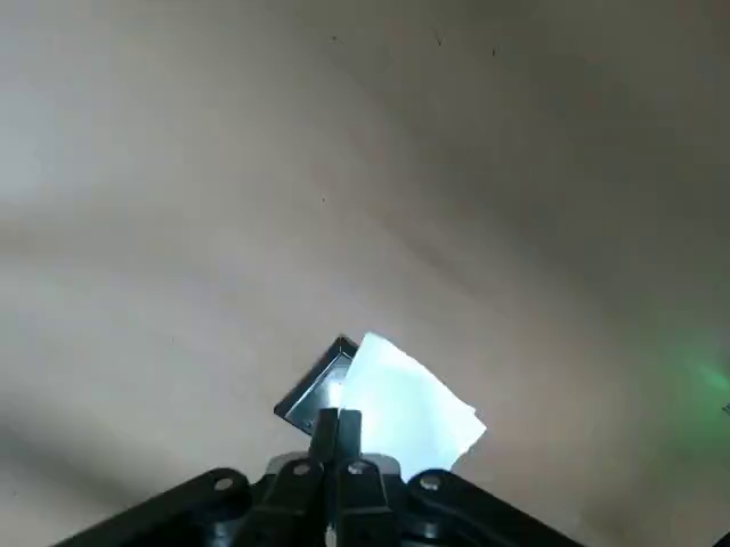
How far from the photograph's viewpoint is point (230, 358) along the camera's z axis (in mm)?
527

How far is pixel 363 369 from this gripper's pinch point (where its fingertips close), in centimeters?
11.0

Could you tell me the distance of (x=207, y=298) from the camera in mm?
499

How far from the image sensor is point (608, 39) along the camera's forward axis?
434 mm

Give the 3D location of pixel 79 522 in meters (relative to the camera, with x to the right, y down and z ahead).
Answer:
(-0.389, 0.335, 0.594)

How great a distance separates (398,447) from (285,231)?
1.062 feet

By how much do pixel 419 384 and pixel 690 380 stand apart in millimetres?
521

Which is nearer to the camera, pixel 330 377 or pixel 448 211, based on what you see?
pixel 448 211

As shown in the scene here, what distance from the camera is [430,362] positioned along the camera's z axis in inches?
21.49

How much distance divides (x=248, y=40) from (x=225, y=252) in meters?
0.21

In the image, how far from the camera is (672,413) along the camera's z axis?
23.53 inches

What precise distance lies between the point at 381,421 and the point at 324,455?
3.10 inches

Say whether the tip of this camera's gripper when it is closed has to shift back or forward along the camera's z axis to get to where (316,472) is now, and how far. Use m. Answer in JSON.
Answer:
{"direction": "back", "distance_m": 0.048}

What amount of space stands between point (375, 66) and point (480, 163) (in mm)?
146

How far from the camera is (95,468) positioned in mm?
567

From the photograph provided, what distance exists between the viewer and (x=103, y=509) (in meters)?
0.59

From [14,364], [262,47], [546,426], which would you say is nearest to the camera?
[262,47]

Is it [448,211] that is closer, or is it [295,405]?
[448,211]

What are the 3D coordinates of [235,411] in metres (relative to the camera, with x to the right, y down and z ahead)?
(-0.164, 0.171, 0.552)

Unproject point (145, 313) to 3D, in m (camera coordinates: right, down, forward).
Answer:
(-0.252, 0.044, 0.501)

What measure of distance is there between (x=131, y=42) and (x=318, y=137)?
19.2 centimetres

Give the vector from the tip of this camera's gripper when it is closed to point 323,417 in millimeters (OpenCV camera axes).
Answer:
(-5, -10, -17)

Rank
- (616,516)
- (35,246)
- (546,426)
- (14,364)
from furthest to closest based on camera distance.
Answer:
1. (616,516)
2. (546,426)
3. (14,364)
4. (35,246)

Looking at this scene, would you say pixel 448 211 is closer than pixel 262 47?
No

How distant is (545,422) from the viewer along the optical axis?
0.59 m

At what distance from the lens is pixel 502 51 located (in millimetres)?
432

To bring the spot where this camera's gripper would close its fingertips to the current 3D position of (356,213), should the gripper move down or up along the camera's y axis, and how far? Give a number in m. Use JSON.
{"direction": "up", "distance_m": 0.121}
